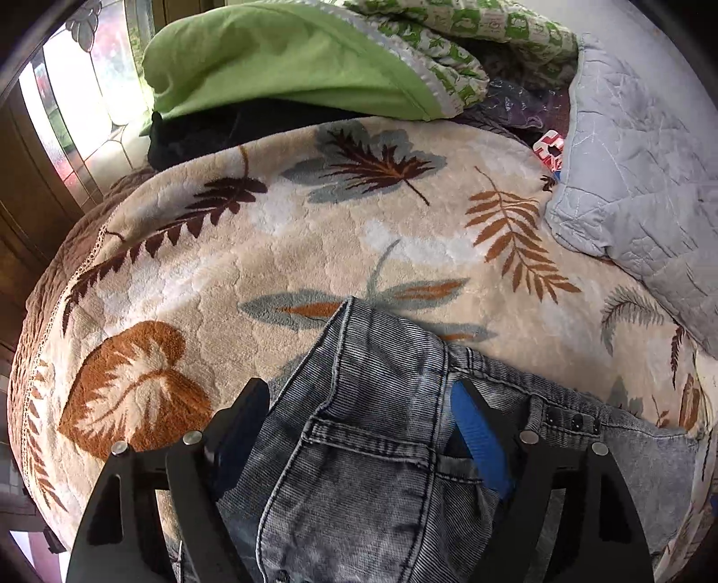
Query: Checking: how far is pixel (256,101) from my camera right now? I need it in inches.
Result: 8.5 inches
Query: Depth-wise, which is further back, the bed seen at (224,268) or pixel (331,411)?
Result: The bed seen at (224,268)
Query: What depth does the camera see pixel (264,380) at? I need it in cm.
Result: 16.1 centimeters
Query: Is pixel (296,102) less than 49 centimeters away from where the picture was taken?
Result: Yes
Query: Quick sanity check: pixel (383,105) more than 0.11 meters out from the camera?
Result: Yes
